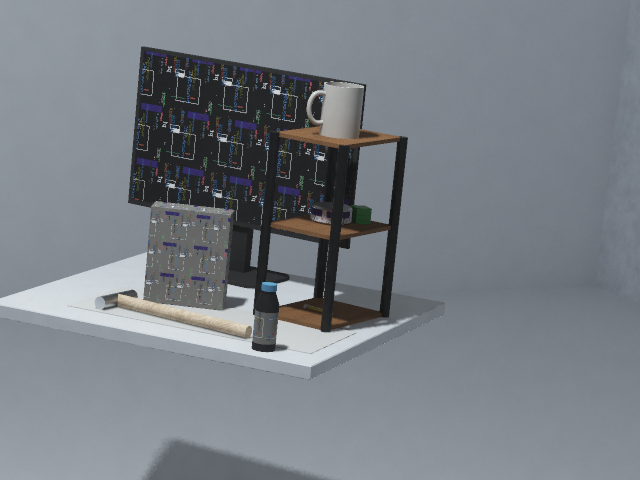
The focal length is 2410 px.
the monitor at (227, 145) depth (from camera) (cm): 529
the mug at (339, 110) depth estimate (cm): 488
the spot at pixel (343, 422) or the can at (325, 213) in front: can at (325, 213)
